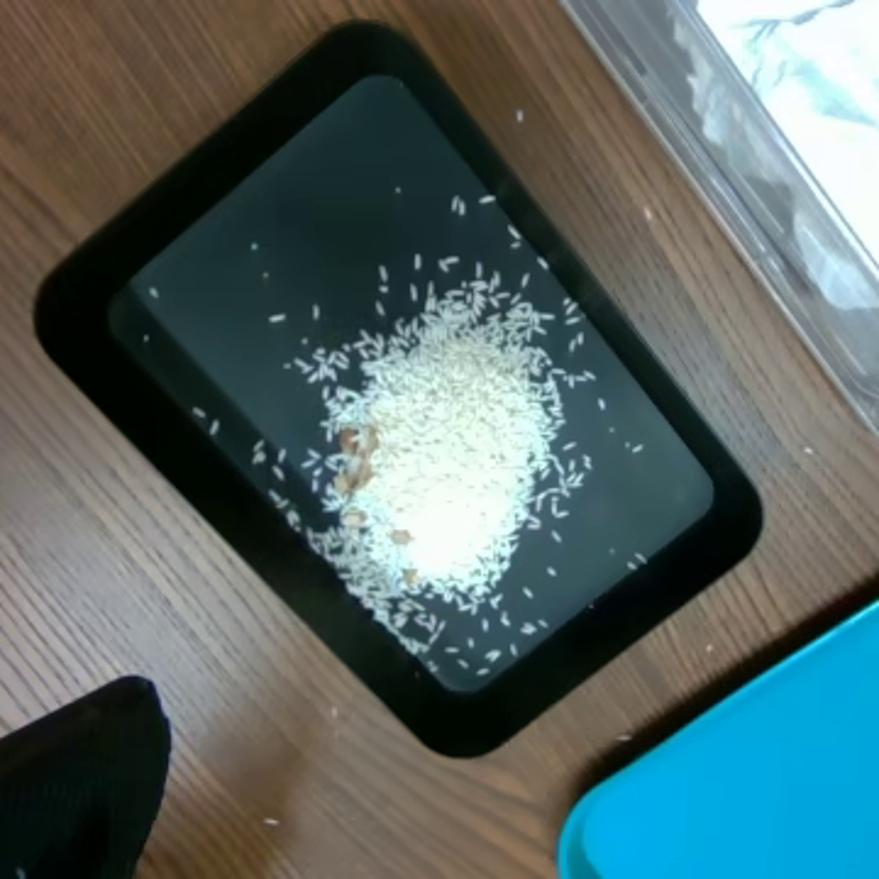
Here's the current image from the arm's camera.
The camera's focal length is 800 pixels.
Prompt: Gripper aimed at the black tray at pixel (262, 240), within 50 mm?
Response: no

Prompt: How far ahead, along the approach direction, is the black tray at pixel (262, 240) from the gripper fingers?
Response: 27.6 cm

